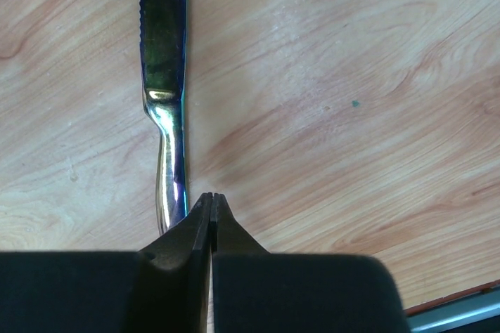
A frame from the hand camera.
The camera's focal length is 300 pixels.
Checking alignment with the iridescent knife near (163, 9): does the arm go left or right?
left

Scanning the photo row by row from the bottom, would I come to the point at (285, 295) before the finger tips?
yes

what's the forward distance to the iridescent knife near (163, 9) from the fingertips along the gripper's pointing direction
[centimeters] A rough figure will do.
around 5 centimeters

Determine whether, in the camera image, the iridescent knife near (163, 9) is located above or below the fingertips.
above

